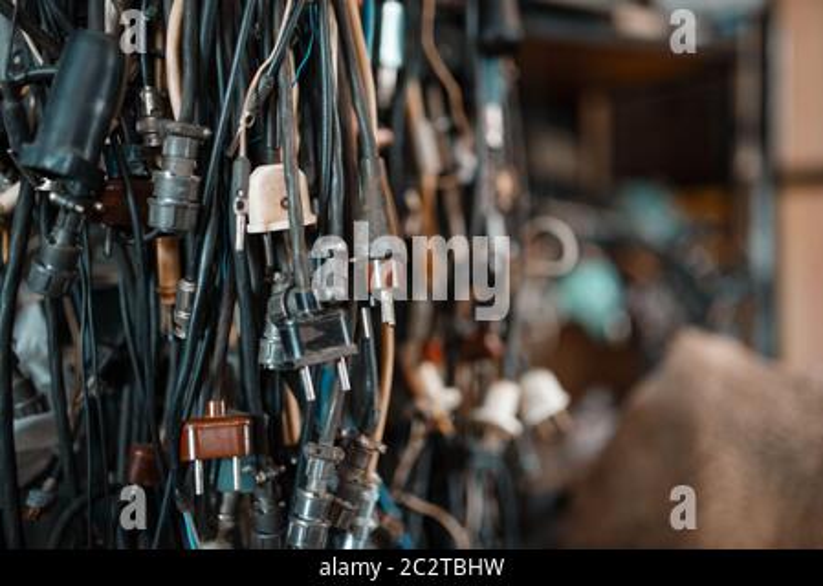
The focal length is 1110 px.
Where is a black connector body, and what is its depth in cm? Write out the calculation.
Location: (74, 149)
Edge pixels: (48, 295), (94, 32)
Size in pixels = √((94 − 48)² + (295 − 32)²) = 267 px
Real size ≈ 13.1 cm
Distance = focal length × real size / size in pixels = 1110 × 13.1 / 267 = 54.5 cm
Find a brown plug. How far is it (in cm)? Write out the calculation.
Location: (217, 442)
Edge pixels: (195, 491), (242, 414)
Size in pixels = √((242 − 195)² + (491 − 414)²) = 90 px
Real size ≈ 4.8 cm
Distance = focal length × real size / size in pixels = 1110 × 4.8 / 90 = 59.2 cm
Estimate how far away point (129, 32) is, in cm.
60.2
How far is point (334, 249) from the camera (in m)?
0.59
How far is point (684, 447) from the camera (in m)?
0.85
